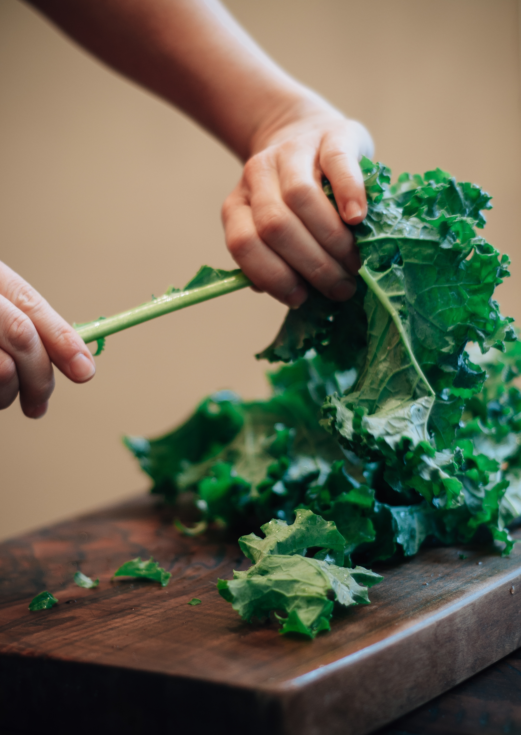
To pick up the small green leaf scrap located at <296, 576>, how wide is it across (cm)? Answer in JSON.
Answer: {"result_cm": 7.1}
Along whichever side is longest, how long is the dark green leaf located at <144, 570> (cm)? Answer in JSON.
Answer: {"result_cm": 2.7}
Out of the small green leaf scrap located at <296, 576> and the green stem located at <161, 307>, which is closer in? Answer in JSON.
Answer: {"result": "small green leaf scrap"}
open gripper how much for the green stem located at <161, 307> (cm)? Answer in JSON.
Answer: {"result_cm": 0.9}
